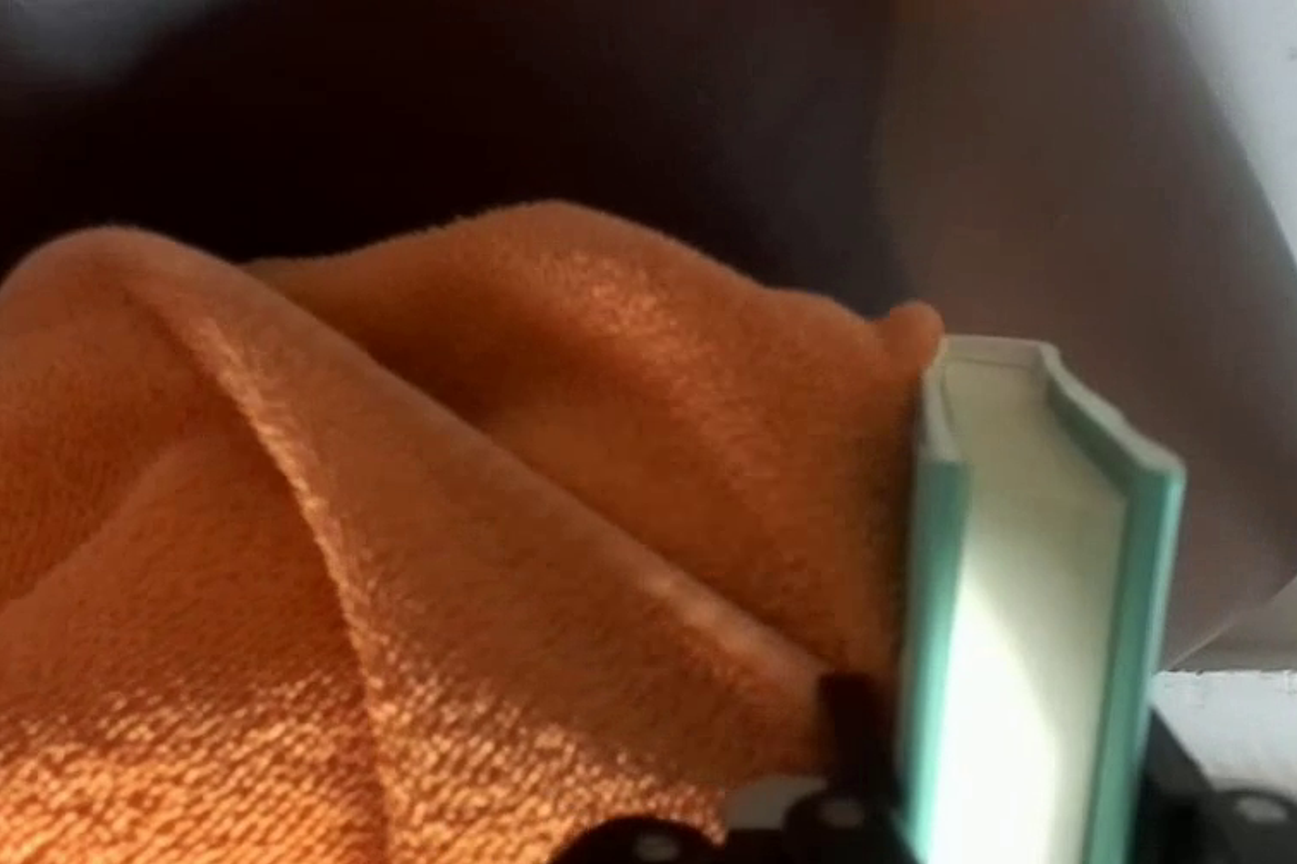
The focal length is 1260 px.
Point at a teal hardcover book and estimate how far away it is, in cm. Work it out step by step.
Pixel: (1026, 598)
Edges: (902, 684), (1151, 690)
Apparent size = sqrt((1151 - 902)**2 + (690 - 684)**2) = 249 px
Physical size ~ 2.7 cm
Distance from the camera = focal length * physical size / apparent size = 1260 * 2.7 / 249 = 13.7 cm
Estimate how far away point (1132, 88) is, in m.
0.38
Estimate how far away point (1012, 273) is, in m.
0.37
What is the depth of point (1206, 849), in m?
0.12
